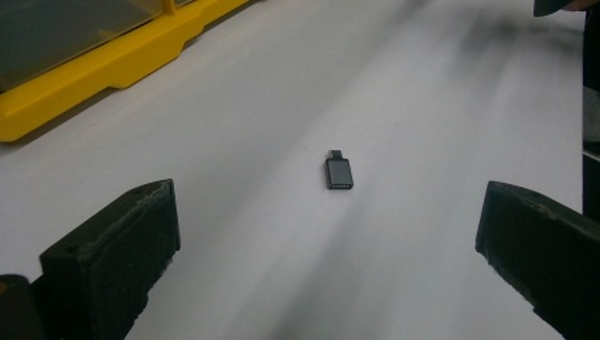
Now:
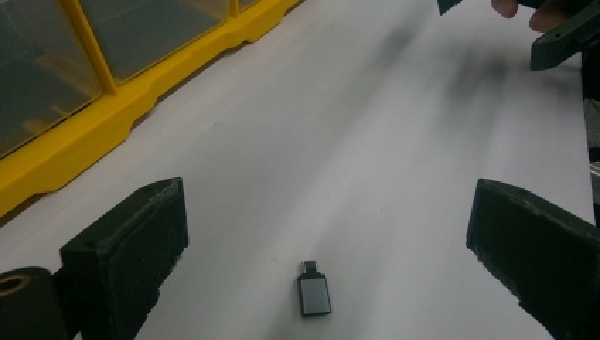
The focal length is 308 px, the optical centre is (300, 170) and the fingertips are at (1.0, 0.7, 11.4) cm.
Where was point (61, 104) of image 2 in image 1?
[130, 15]
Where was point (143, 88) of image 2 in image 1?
[196, 12]
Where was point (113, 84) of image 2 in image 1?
[173, 5]
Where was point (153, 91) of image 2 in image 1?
[203, 17]
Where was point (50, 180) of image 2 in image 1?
[120, 78]
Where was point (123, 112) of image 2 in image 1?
[178, 30]
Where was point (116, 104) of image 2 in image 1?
[173, 22]
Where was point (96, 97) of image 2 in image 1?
[158, 14]
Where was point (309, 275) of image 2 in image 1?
[335, 159]
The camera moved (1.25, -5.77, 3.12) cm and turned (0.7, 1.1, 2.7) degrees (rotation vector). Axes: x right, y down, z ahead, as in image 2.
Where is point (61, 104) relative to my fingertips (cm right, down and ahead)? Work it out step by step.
In image 1: (130, 15)
Lens distortion: small
Without the rotation = (130, 15) rotated by (-0.7, -1.1, -2.7) degrees = (116, 26)
Disparity in y = 26 - 104 = -78 px
Pixels from centre = 26 - 170 = -144 px
Depth = (focal length * move down - pixels from centre * move ahead) / disparity = (308 * (-5.77) - (-144) * 3.12) / (-78) = (-1777.16 - (-449.28)) / (-78) = -1327.88 / (-78) = 17.0 cm
Right of the camera = (x - centre x) * depth / focal length = (61 - 300) * 17.0 / 308 = -13.2 cm
Down from the camera = (y - centre y) * depth / focal length = (104 - 170) * 17.0 / 308 = -3.6 cm
Offset = (right, down, depth) - fingertips = (-13.2, -3.6, 17.0) - (1.0, 0.7, 11.4) = (-14.2, -4.3, 5.6) cm
Between the fingers? no
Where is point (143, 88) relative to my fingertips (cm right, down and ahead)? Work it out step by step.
In image 1: (196, 12)
Lens distortion: small
Without the rotation = (196, 12) rotated by (-0.7, -1.1, -2.7) degrees = (183, 21)
Disparity in y = 21 - 88 = -67 px
Pixels from centre = 21 - 170 = -149 px
Depth = (focal length * move down - pixels from centre * move ahead) / disparity = (308 * (-5.77) - (-149) * 3.12) / (-67) = (-1777.16 - (-464.88)) / (-67) = -1312.28 / (-67) = 19.6 cm
Right of the camera = (x - centre x) * depth / focal length = (143 - 300) * 19.6 / 308 = -10.0 cm
Down from the camera = (y - centre y) * depth / focal length = (88 - 170) * 19.6 / 308 = -5.2 cm
Offset = (right, down, depth) - fingertips = (-10.0, -5.2, 19.6) - (1.0, 0.7, 11.4) = (-11.0, -5.9, 8.2) cm
Between the fingers? no
